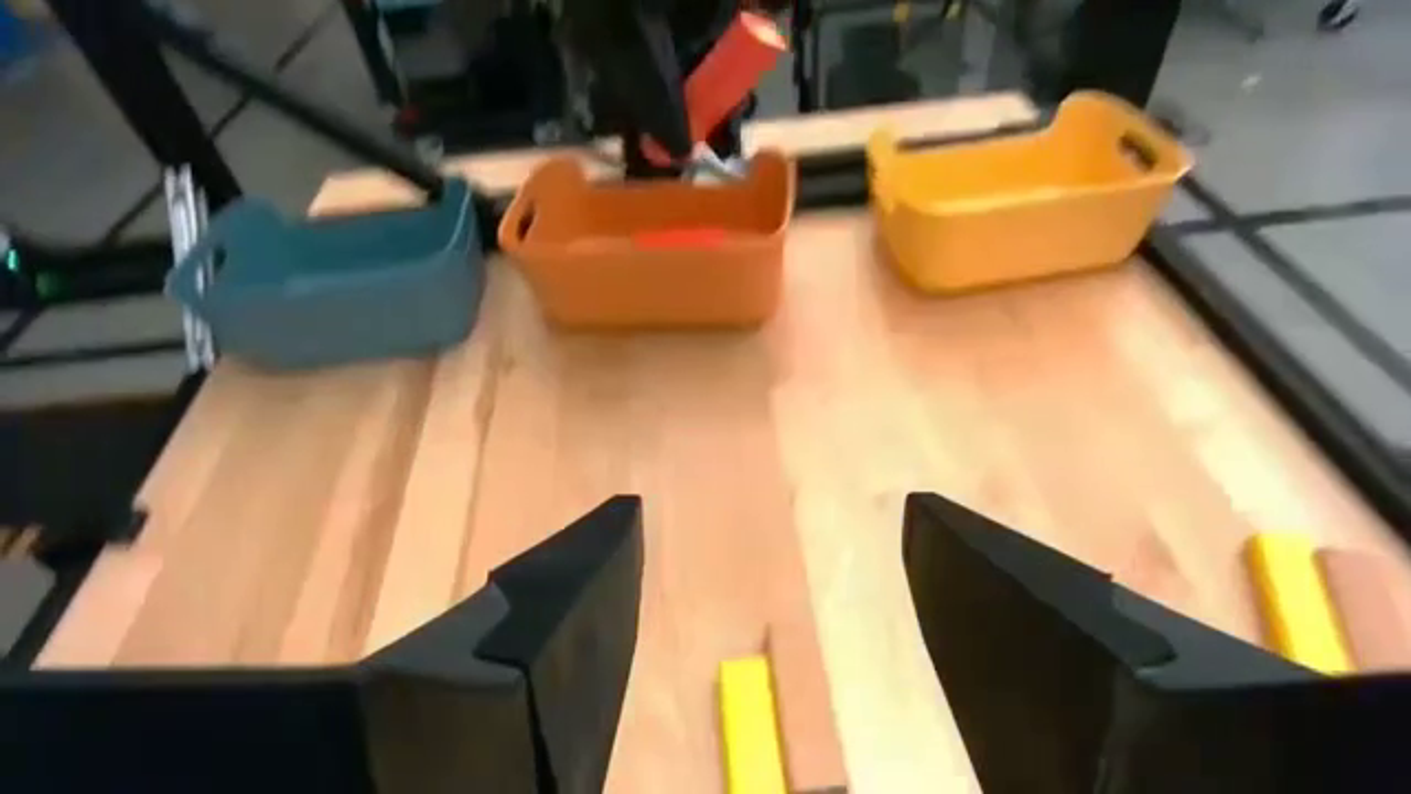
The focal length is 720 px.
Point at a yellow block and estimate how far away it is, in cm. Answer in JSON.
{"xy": [1301, 625], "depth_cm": 32.1}
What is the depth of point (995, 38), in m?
2.30
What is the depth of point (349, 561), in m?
0.41
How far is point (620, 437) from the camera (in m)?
0.46
